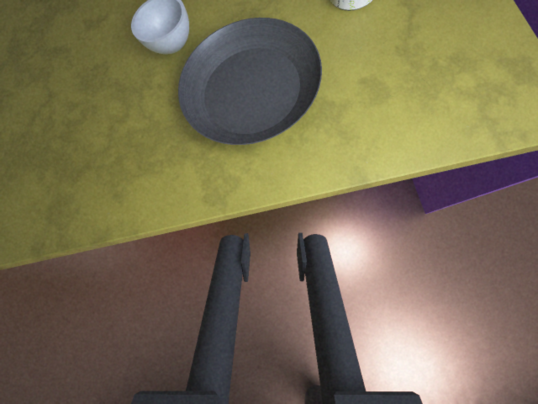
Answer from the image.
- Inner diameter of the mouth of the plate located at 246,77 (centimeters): 20.9
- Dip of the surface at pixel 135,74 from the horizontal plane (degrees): 0
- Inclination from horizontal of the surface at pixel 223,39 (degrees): 42
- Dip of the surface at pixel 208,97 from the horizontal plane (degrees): 1
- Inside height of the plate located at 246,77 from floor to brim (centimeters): 2.5
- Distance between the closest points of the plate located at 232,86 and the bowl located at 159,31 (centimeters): 3.1
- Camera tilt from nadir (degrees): 16
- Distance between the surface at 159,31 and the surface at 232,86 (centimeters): 18.2
